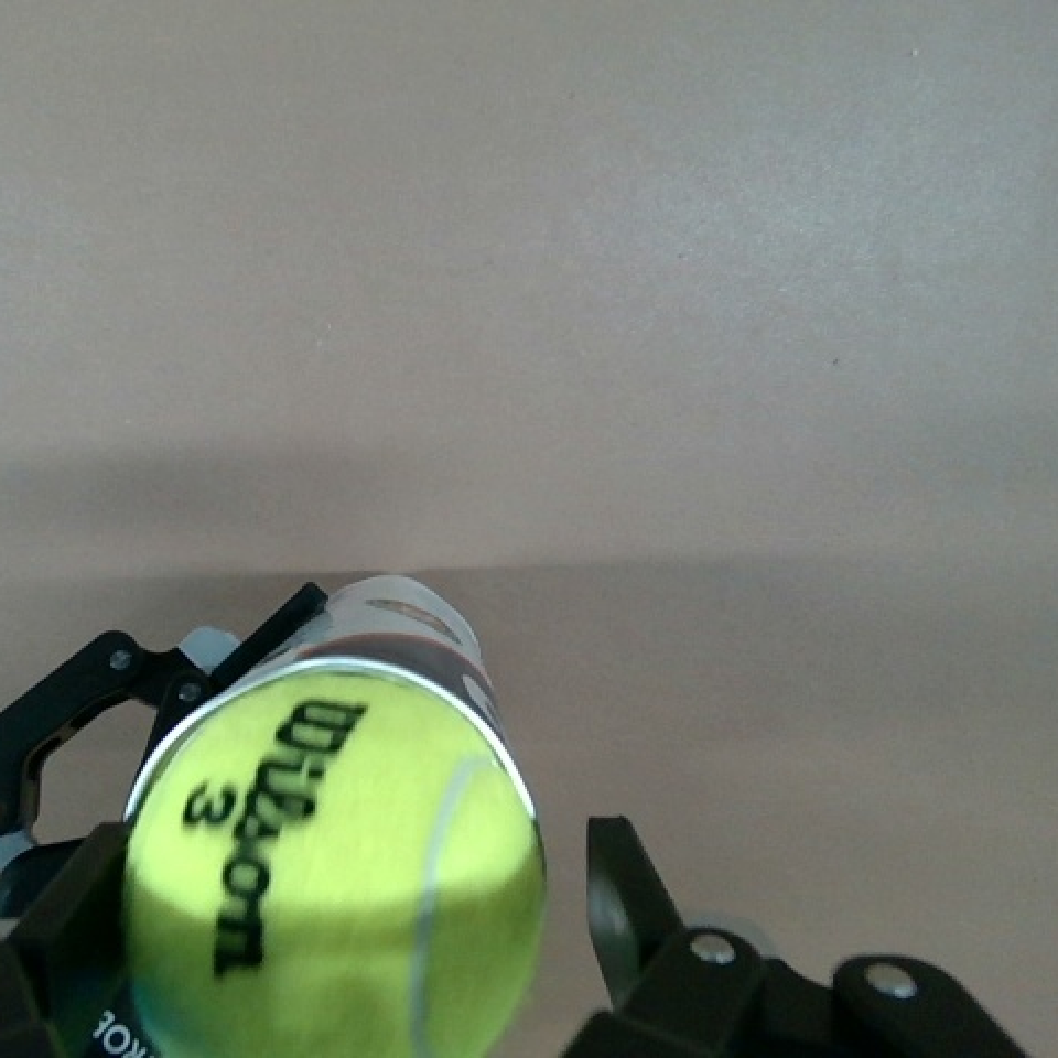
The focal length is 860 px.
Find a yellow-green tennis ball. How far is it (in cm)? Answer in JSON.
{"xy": [336, 882], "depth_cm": 12.4}
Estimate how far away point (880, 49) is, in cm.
29.9
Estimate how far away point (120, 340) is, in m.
0.335
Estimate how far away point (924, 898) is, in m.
0.363
